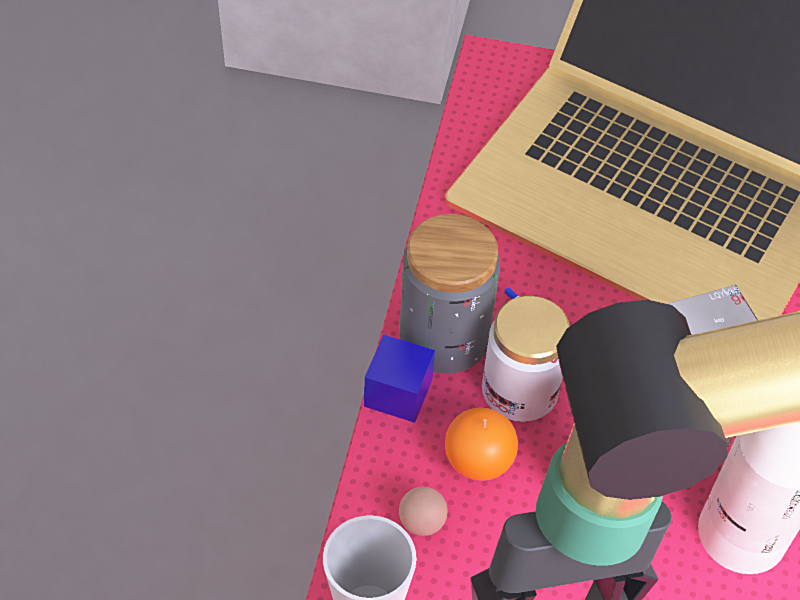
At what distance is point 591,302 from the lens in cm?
126.1

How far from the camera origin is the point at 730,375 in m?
0.70

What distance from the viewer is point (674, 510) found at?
1.13 metres

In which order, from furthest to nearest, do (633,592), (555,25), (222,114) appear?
(555,25), (222,114), (633,592)

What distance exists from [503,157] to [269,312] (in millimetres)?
793

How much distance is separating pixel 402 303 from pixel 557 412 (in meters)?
0.17

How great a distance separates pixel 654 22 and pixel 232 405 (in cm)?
90.2

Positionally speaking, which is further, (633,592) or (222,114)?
(222,114)

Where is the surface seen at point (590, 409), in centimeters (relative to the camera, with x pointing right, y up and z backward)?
(10.4, -6.0, -70.7)

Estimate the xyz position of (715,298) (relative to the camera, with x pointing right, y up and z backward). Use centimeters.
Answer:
(25.4, 0.1, -104.8)

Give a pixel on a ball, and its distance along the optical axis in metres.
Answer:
[423, 511], 1.079 metres

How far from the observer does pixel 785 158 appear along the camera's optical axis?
4.440 ft

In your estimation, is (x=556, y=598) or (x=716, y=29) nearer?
(x=556, y=598)

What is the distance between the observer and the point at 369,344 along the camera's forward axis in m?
2.03

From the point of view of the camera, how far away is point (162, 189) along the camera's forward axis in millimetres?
2210

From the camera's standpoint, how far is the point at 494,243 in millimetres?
1122

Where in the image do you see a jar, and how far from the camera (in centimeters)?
[524,358], 109.7 centimeters

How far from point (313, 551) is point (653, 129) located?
79.3 centimetres

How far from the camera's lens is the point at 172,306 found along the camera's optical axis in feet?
6.78
